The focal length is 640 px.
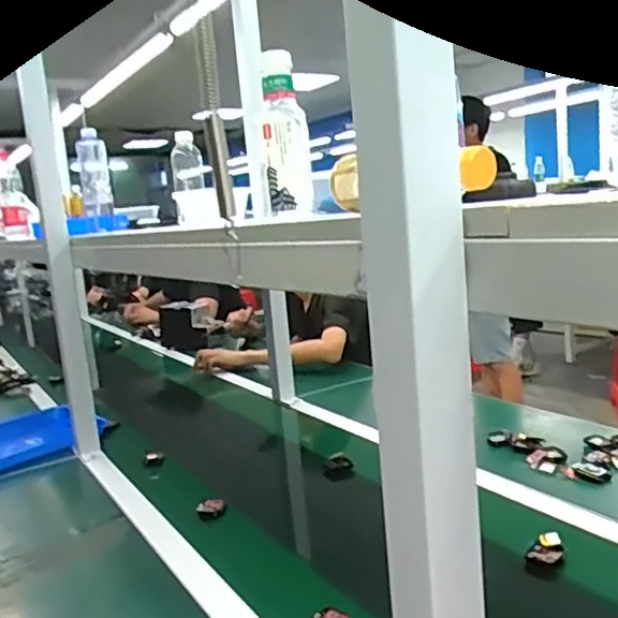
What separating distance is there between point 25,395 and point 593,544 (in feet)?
4.599

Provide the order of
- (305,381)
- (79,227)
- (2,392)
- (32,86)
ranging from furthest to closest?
(2,392)
(305,381)
(79,227)
(32,86)

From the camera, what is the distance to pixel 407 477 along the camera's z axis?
1.173 ft

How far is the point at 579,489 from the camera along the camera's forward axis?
904 mm

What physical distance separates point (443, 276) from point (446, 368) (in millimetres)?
50

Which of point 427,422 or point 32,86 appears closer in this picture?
point 427,422

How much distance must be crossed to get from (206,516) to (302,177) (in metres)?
0.495

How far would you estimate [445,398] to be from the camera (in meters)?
0.347

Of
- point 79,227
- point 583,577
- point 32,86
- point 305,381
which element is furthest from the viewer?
point 305,381

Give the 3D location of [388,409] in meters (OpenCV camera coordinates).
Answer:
(0.045, 0.057, 0.361)

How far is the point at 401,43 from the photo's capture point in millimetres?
308

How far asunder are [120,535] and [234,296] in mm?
1714

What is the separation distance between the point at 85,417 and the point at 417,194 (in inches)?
38.86

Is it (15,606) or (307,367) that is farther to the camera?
(307,367)

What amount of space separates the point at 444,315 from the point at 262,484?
1.752 metres

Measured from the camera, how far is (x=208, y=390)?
1.738 m

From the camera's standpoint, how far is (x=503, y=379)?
2.517 m

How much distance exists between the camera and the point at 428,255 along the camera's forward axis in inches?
13.01

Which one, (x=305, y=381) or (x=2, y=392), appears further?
(x=2, y=392)

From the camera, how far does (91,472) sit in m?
1.173

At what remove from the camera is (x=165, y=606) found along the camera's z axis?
0.672 m

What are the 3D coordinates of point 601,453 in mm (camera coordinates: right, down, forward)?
(445, 220, 970)

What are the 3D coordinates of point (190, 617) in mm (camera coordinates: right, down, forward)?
(-121, 315, 651)
